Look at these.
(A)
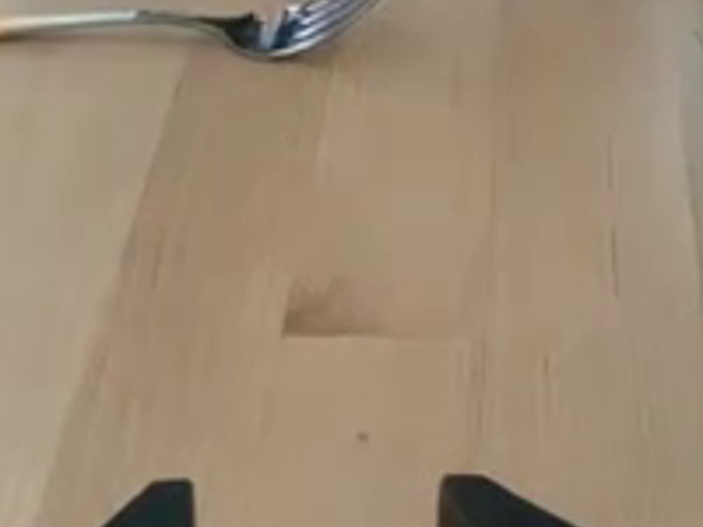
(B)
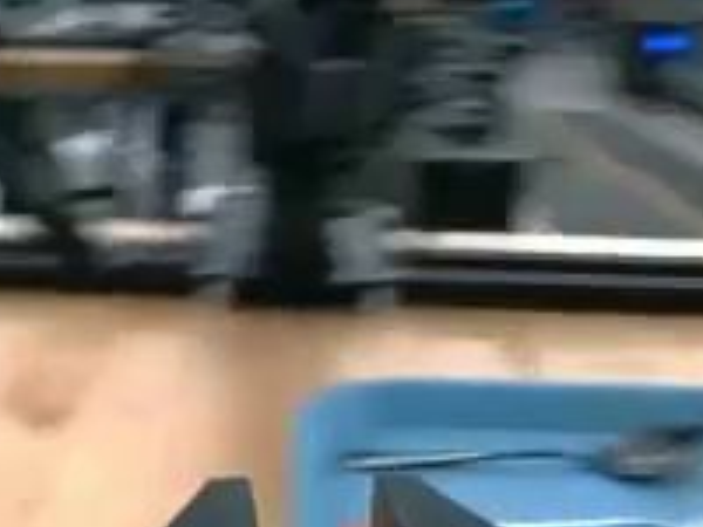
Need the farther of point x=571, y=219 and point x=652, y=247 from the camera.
Point x=571, y=219.

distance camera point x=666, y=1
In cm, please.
516.6 cm.

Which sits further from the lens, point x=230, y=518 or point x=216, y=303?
Point x=216, y=303.

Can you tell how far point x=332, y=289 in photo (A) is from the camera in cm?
27.4 cm.

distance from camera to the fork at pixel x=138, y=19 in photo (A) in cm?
36.5 cm.

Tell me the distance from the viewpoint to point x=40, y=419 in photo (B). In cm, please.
55.6 cm.

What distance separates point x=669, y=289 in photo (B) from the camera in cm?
78.5 cm.

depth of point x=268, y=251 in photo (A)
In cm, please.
28.6 cm.

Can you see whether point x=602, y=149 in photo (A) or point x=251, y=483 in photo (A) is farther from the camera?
Point x=602, y=149 in photo (A).

